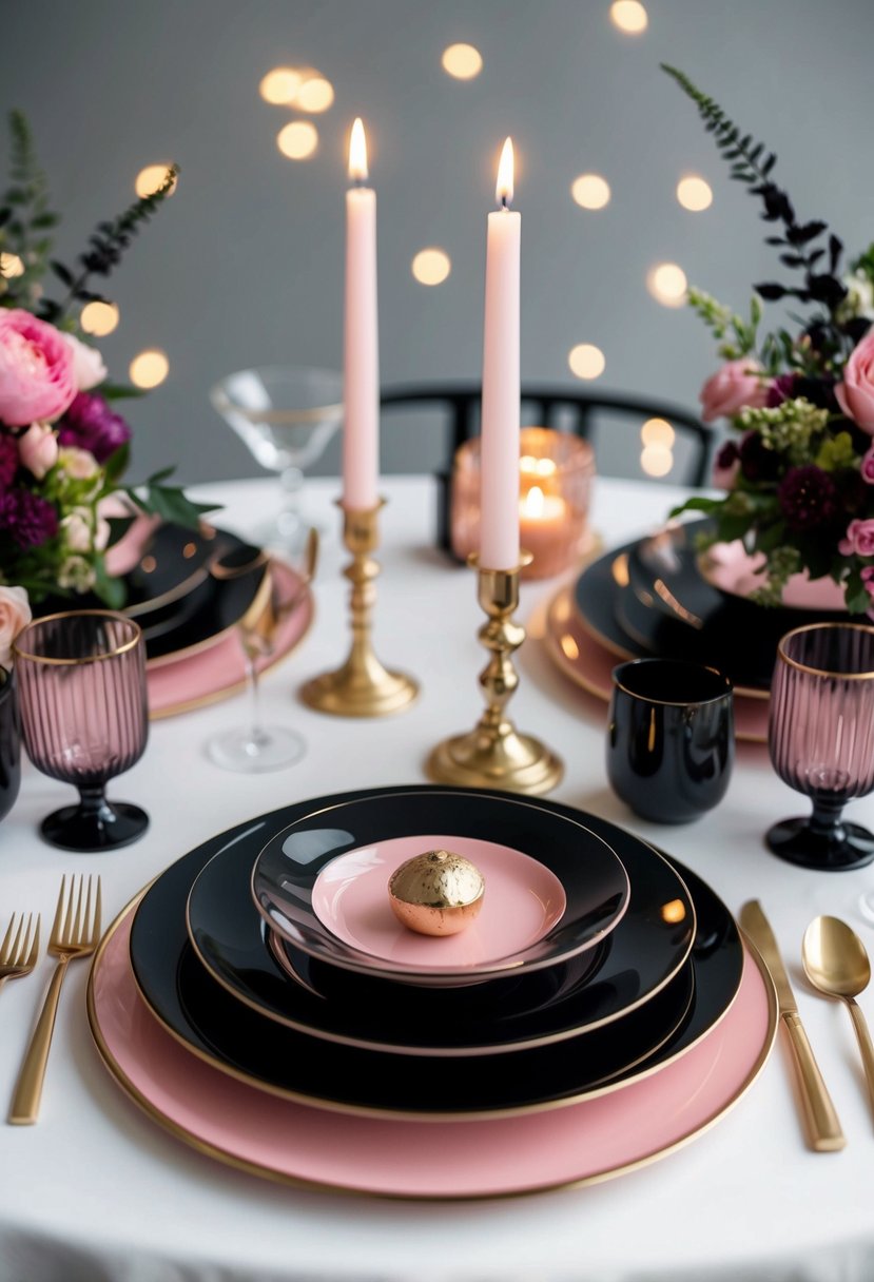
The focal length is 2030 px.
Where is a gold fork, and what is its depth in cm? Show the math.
Location: (65, 950)
Opposite edges: (17, 1125), (89, 878)
Span in pixels = √((89 - 17)² + (1125 - 878)²) = 257 px
True span ≈ 13.1 cm
Distance = focal length × true span / span in pixels = 2030 × 13.1 / 257 = 103.5 cm
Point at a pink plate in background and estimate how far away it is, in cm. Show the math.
Location: (422, 1143)
Opposite edges: (109, 1070), (719, 1117)
Span in pixels = √((719 - 109)² + (1117 - 1070)²) = 612 px
True span ≈ 27.7 cm
Distance = focal length × true span / span in pixels = 2030 × 27.7 / 612 = 91.9 cm
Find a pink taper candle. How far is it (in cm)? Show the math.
Location: (503, 381)
Opposite edges: (499, 565), (506, 142)
Span in pixels = √((506 - 499)² + (565 - 142)²) = 423 px
True span ≈ 24.1 cm
Distance = focal length × true span / span in pixels = 2030 × 24.1 / 423 = 115.7 cm
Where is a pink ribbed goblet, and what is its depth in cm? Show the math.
Location: (86, 718)
Opposite edges: (76, 613), (96, 849)
Span in pixels = √((96 - 76)² + (849 - 613)²) = 237 px
True span ≈ 13.3 cm
Distance = focal length × true span / span in pixels = 2030 × 13.3 / 237 = 113.9 cm
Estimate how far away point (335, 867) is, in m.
1.043
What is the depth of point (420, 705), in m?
1.343
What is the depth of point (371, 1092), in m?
0.910
